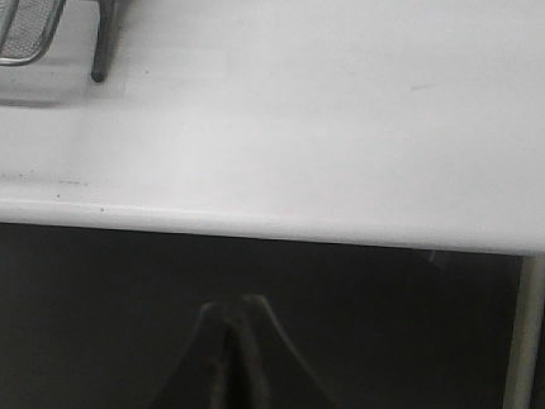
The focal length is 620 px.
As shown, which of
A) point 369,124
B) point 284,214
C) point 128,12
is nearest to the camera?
point 284,214

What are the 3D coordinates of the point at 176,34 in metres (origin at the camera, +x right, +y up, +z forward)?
(-0.078, 0.138, 0.497)

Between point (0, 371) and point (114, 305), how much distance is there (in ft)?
0.651

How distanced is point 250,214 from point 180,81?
12.9cm

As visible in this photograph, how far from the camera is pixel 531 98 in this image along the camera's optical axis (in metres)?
0.470

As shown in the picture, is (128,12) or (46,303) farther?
(46,303)

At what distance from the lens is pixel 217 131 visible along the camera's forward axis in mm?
450

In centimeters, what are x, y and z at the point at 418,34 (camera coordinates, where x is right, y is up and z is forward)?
(11.7, 13.6, 50.1)

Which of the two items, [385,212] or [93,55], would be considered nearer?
[385,212]

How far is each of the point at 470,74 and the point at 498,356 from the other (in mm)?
667

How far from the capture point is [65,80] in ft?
1.539

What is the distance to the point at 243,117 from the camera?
0.456 meters

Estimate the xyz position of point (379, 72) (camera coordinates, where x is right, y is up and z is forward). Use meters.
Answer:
(0.082, 0.102, 0.481)

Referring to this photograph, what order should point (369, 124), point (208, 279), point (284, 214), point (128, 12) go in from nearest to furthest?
point (284, 214), point (369, 124), point (128, 12), point (208, 279)

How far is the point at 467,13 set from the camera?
0.513 metres

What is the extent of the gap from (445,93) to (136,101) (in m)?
0.232

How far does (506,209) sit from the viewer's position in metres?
0.423

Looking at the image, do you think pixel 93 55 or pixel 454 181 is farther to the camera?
pixel 93 55

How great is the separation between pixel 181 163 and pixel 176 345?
0.626 meters

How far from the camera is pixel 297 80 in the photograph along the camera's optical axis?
1.561ft

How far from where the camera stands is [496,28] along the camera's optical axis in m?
0.506

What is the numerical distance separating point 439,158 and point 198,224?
0.174 metres

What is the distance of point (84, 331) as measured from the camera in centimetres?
99.6
